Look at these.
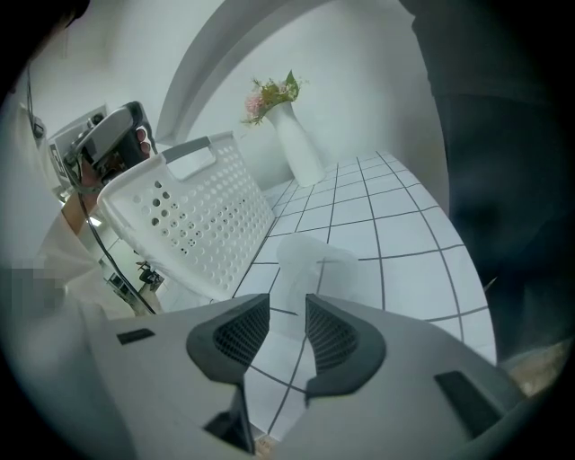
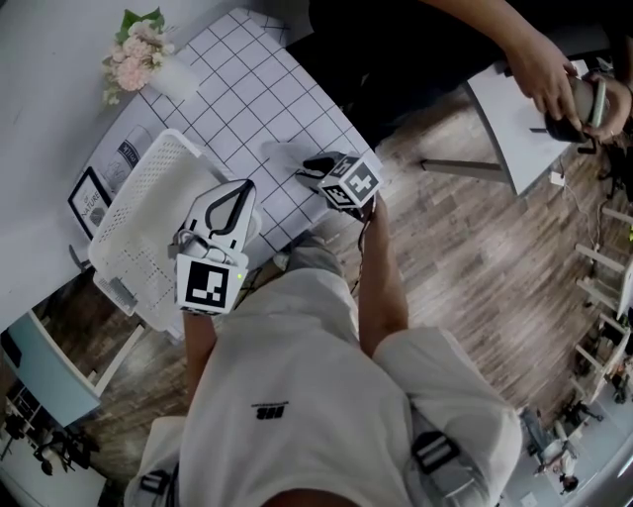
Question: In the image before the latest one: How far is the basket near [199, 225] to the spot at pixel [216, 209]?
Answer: 0.038 metres

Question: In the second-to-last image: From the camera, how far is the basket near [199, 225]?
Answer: 0.165 metres

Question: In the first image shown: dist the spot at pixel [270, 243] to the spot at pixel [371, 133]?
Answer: 0.537 metres

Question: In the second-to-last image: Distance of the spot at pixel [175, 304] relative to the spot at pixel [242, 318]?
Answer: 0.354 metres

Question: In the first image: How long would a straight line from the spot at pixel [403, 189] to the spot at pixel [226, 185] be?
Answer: 0.309 metres

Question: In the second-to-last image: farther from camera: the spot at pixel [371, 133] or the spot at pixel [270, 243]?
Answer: The spot at pixel [371, 133]

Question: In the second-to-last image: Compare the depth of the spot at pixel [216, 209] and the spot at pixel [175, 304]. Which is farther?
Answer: The spot at pixel [175, 304]

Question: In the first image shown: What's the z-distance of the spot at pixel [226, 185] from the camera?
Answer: 0.214 metres

